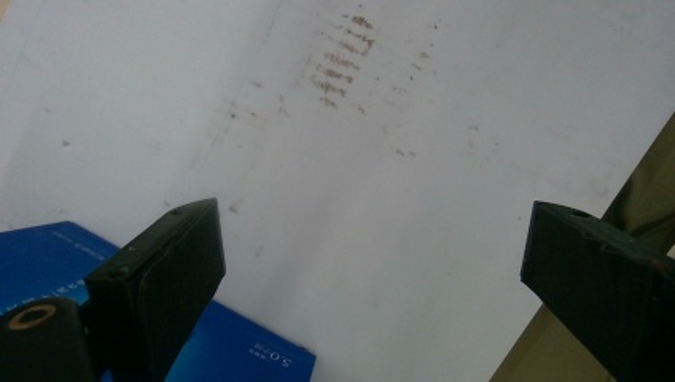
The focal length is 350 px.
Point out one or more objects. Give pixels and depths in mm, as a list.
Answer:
- blue box (48, 258): 240 mm
- mat (382, 159): 276 mm

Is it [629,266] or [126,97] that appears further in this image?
[126,97]

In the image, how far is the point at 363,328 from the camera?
291mm

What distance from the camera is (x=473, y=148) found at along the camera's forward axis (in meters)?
0.27

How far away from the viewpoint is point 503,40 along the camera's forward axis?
0.859ft

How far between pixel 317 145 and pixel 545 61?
0.610ft

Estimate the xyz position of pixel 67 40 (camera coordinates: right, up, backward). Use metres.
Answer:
(-0.224, 0.125, -0.284)

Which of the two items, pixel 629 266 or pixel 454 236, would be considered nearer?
pixel 629 266

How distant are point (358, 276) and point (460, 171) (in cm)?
11.8

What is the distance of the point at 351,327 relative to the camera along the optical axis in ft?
0.96

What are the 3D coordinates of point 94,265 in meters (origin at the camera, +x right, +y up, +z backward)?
(-0.182, -0.055, -0.257)

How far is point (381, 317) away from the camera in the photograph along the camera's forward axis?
29.0cm

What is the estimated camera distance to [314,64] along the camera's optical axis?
27.2 cm

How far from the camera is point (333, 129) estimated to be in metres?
0.28

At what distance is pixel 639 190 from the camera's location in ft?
0.88

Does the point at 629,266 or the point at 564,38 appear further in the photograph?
the point at 564,38

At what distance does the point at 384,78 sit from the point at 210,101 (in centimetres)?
14.1

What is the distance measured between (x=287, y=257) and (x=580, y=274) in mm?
237
